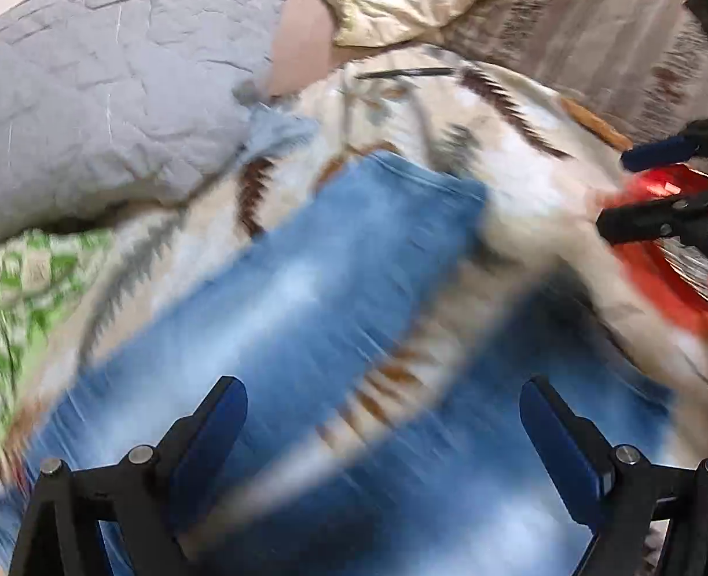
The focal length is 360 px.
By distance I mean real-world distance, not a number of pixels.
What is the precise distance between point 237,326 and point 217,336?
0.018m

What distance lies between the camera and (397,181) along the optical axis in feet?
1.089

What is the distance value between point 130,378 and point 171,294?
3.57 inches

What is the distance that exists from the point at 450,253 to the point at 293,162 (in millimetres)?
207

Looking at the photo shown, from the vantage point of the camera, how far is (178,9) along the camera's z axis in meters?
0.277

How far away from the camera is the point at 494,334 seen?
226mm

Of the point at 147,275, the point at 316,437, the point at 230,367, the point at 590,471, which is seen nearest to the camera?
the point at 590,471

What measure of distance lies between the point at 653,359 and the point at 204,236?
0.421 meters

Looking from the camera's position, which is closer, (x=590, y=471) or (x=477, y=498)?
(x=590, y=471)

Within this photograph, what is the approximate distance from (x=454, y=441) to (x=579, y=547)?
0.118 meters

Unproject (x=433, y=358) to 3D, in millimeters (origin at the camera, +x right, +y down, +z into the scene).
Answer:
(55, 49, 241)

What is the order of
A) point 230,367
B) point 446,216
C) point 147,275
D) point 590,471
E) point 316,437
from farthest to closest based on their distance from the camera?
point 147,275
point 446,216
point 230,367
point 316,437
point 590,471

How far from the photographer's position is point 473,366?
22.3 cm

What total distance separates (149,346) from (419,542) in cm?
23.8

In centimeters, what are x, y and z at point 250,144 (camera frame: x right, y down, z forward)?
(-12.4, -16.8, 38.4)

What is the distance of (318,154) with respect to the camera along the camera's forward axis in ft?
1.231

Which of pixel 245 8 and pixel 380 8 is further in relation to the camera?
pixel 380 8

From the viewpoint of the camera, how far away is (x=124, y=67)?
10.31 inches

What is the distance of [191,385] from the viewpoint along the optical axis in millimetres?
236

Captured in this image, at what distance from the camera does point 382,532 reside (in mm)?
176

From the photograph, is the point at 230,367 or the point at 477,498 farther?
the point at 230,367

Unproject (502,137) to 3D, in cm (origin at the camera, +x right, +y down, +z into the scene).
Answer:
(17.3, -17.9, 36.7)

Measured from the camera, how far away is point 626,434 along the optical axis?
0.573 feet
